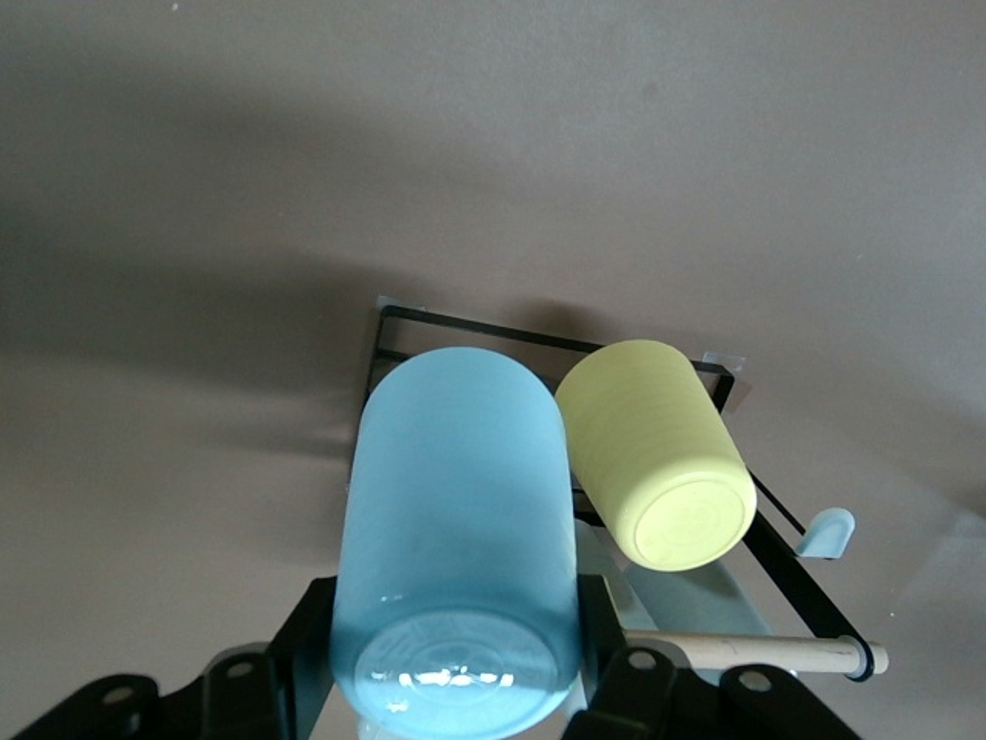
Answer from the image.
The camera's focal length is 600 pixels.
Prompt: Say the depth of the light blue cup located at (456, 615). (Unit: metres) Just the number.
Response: 0.12

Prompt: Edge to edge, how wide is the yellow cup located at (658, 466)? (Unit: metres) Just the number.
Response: 0.06

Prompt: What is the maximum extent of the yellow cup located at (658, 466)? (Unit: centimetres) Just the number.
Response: 10

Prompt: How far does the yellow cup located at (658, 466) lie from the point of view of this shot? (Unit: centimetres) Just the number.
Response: 22

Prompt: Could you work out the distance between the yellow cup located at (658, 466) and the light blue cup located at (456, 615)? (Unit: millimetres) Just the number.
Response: 122

